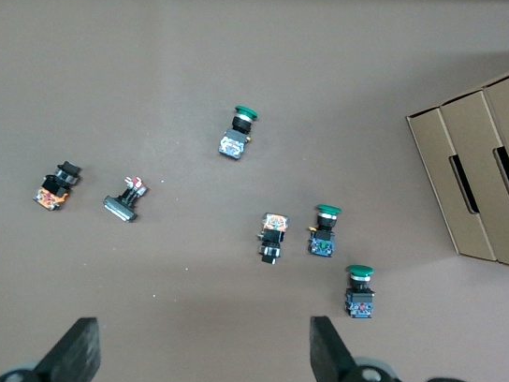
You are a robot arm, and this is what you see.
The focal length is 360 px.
Input: Lateral offset direction of the green-capped buttons at x=324, y=230 relative to the TCP: left or right?
Output: It's right for the green-capped buttons at x=324, y=230.
Input: Does the TCP fall short of the green-capped buttons at x=324, y=230 after 54 centimeters along its heading? Return a boolean.
Output: false
